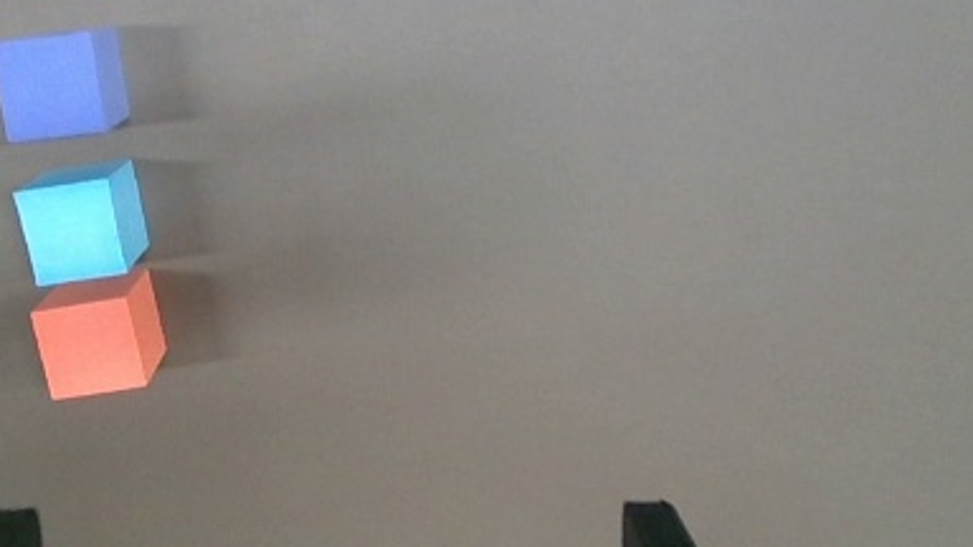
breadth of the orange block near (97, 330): 77 millimeters.
